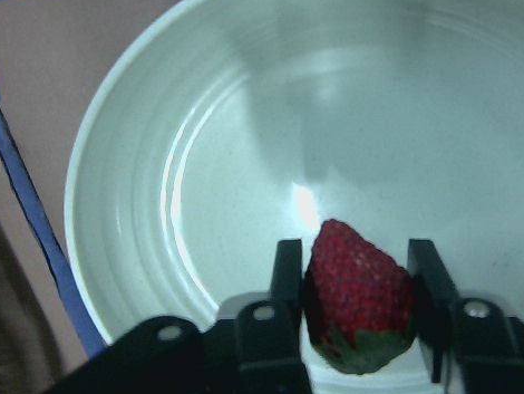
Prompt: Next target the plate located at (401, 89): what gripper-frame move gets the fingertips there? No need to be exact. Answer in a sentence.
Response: For the tool tip to get to the plate located at (401, 89), move it 1 inch right, 2 inches up and 1 inch forward.

